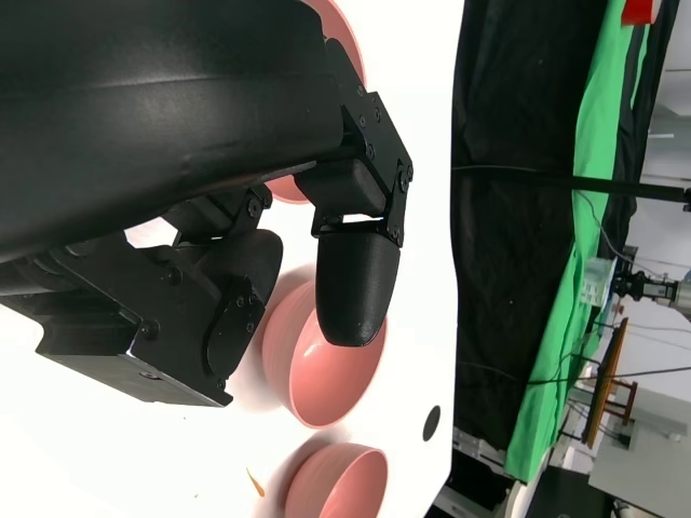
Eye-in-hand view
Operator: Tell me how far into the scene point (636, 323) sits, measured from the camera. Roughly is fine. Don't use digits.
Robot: one hundred eighty-two centimetres
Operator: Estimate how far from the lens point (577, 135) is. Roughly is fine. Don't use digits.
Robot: seventy-seven centimetres
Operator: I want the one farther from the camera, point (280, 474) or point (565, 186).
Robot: point (565, 186)
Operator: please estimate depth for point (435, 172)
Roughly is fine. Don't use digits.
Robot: fifty-three centimetres
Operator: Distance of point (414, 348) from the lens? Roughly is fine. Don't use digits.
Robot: fifty-eight centimetres
